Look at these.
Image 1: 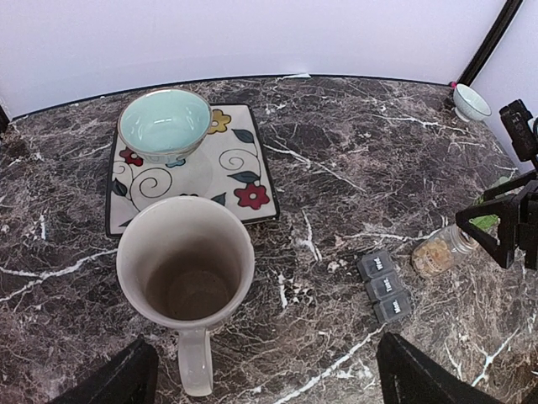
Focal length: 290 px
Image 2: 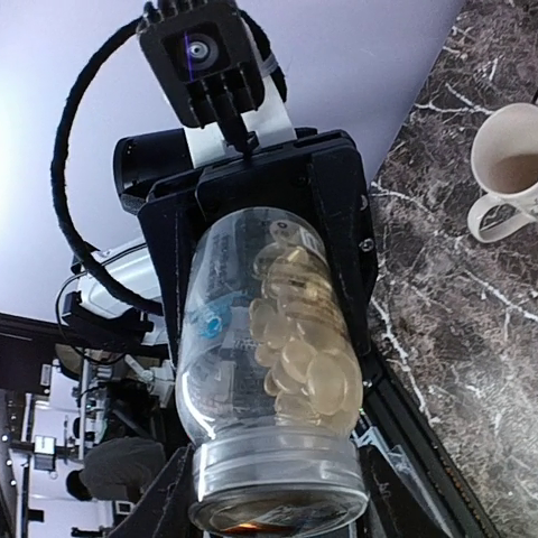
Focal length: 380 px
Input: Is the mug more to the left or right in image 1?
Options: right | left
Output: left
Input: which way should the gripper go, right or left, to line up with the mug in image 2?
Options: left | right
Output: right
